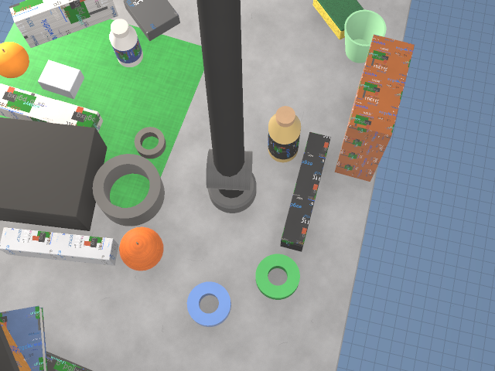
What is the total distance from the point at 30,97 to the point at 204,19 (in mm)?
550

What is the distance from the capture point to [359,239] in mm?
1118

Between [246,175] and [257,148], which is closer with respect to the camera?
[246,175]

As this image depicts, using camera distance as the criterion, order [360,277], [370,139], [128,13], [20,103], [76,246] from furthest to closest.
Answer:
[360,277] > [128,13] > [20,103] > [76,246] > [370,139]

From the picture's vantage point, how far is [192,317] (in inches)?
41.93

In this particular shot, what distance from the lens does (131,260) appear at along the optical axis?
41.72 inches

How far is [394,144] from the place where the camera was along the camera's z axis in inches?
82.14

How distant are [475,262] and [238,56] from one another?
4.601 feet

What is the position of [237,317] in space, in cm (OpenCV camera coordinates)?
(-1.5, 21.1, 108.2)

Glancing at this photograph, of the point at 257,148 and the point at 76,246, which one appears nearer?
the point at 76,246

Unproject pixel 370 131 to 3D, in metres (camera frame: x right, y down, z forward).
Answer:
(0.175, -0.078, 0.963)

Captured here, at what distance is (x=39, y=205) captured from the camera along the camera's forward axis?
1057 millimetres

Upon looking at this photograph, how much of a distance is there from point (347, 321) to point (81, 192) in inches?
42.60

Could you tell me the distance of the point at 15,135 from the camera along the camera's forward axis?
109.6 centimetres

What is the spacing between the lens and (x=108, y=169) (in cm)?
111.5

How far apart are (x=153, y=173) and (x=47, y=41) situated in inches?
13.91

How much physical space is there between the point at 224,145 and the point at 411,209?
120.2cm

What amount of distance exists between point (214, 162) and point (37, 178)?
291 mm

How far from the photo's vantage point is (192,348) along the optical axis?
1068 millimetres

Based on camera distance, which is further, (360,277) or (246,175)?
(360,277)

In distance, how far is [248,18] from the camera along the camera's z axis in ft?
4.123

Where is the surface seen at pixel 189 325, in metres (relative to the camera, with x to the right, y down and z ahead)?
(-0.092, 0.224, 1.080)

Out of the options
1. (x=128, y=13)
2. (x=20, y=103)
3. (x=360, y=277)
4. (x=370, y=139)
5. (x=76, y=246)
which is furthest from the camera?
(x=360, y=277)
